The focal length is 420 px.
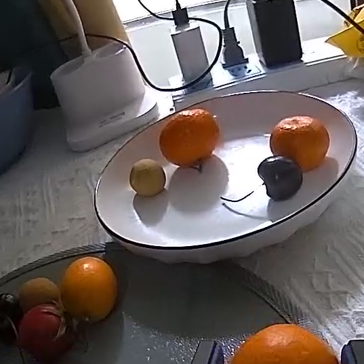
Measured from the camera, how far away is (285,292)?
0.658ft

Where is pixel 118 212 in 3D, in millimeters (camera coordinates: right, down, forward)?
(-43, 19, 277)

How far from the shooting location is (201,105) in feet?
1.136

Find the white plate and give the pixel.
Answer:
(124, 226)

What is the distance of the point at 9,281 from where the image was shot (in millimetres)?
284

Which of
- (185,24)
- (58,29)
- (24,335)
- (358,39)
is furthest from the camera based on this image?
(58,29)

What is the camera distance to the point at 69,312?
0.213 metres

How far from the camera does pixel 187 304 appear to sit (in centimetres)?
21.3

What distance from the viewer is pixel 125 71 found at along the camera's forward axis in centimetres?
43.8

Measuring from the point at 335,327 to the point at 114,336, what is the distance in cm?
11.5

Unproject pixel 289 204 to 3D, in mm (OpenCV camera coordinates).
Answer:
(64, 13, 243)

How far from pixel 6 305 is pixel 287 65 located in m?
0.310

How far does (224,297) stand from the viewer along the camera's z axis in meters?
0.209

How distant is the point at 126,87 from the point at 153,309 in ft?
0.940

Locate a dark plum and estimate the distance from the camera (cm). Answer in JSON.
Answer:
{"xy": [281, 177], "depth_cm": 23.8}

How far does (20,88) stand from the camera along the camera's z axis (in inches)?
16.11

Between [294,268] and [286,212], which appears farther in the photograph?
[286,212]

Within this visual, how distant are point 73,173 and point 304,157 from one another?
0.222 meters

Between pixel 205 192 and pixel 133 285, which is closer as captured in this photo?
pixel 133 285

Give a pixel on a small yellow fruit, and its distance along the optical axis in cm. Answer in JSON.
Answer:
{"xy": [148, 176], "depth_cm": 29.2}
